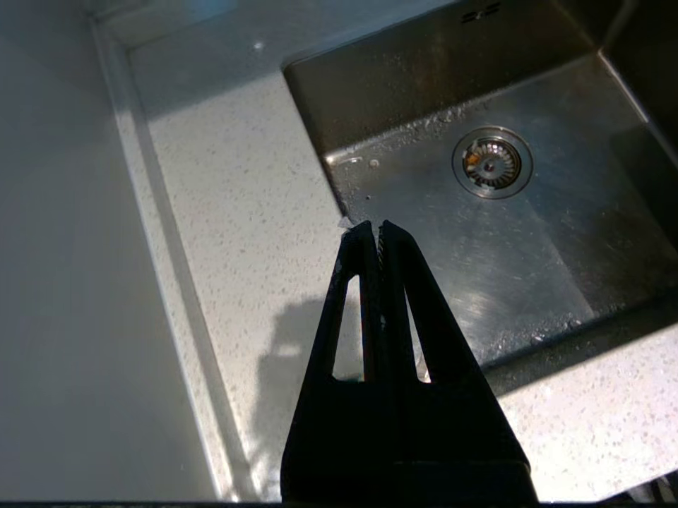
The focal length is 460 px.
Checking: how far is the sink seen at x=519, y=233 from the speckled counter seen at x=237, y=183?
Roughly 0.41 m.
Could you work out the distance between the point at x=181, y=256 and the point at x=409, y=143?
Roughly 0.42 m.
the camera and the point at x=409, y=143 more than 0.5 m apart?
Yes.
